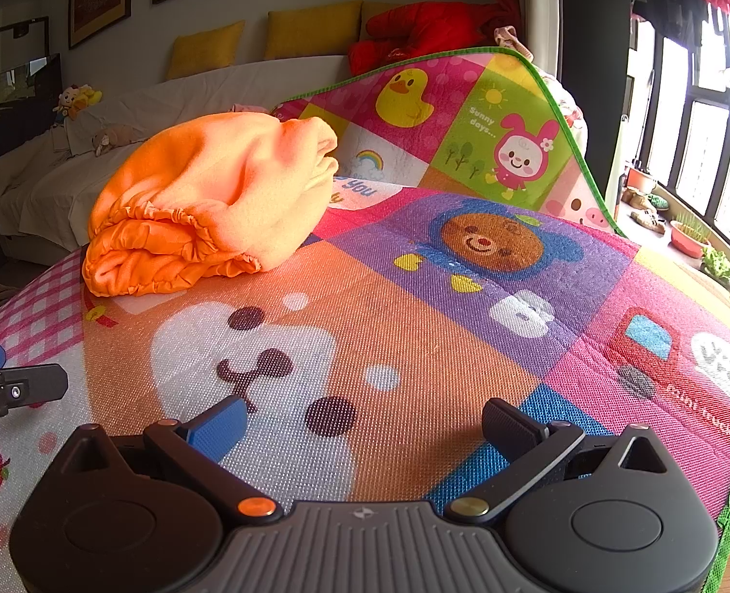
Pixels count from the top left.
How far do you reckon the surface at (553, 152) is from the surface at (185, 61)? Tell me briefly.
Estimated: 1610 mm.

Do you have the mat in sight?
Yes

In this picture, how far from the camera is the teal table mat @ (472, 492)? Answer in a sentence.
The camera can't see the teal table mat from here.

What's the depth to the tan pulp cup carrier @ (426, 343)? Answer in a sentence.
I can't find the tan pulp cup carrier in this picture.

